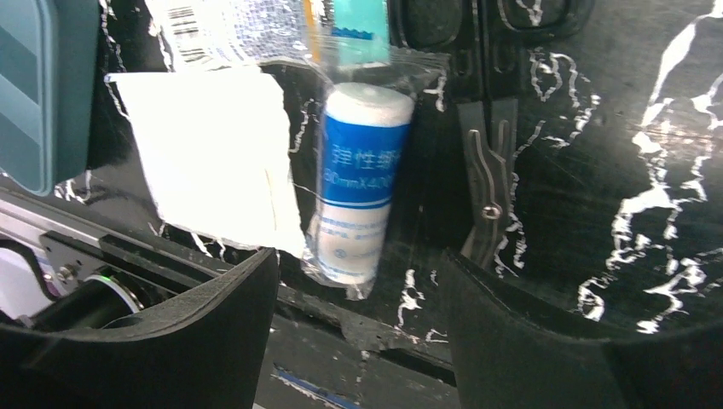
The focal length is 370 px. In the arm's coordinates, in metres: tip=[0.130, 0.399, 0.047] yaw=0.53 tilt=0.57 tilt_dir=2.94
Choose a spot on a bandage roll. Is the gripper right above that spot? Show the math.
Bandage roll: pixel (363, 187)
Going straight down, the gripper lands at: (363, 248)
Error right in the image ≈ 0.001 m
Error up in the image ≈ 0.030 m
Image right, in the arm's axes = (cos(yaw), sin(yaw)) = (cos(0.53), sin(0.53)) = (0.863, 0.506)
Image up, in the arm's axes = (-sin(yaw), cos(yaw)) = (-0.506, 0.863)
Move = error right × image right + error up × image up = 0.001 × (0.863, 0.506) + 0.030 × (-0.506, 0.863) = (-0.014, 0.026) m
Goal = tip + move = (0.130, 0.399) + (-0.014, 0.026) = (0.116, 0.425) m
Distance to move = √((-0.014)² + 0.026²) = 0.030 m
Lined up (within 0.02 m)? 0.030 ≥ 0.02, so no
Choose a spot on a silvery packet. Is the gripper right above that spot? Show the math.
Silvery packet: pixel (230, 25)
Going straight down, the gripper lands at: (363, 248)
Error right in the image ≈ -0.061 m
Error up in the image ≈ 0.082 m
Image right, in the arm's axes = (cos(yaw), sin(yaw)) = (cos(0.53), sin(0.53)) = (0.863, 0.506)
Image up, in the arm's axes = (-sin(yaw), cos(yaw)) = (-0.506, 0.863)
Move = error right × image right + error up × image up = -0.061 × (0.863, 0.506) + 0.082 × (-0.506, 0.863) = (-0.094, 0.040) m
Goal = tip + move = (0.130, 0.399) + (-0.094, 0.040) = (0.036, 0.439) m
Distance to move = √((-0.094)² + 0.040²) = 0.102 m
Lined up (within 0.02 m)? 0.102 ≥ 0.02, so no
